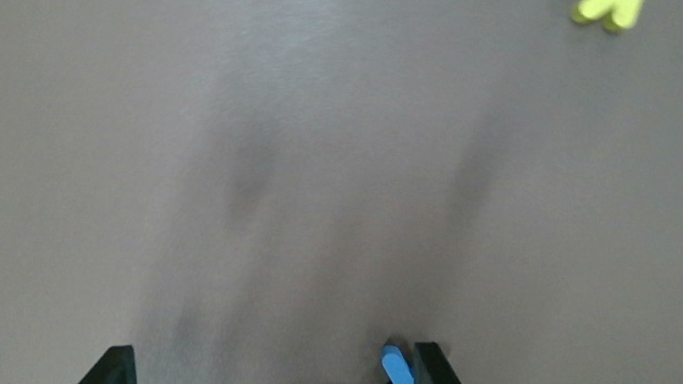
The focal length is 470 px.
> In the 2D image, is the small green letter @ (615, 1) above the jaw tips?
yes
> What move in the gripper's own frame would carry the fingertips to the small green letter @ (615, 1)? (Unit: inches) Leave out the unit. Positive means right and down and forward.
[5.0, -4.9, 1.0]
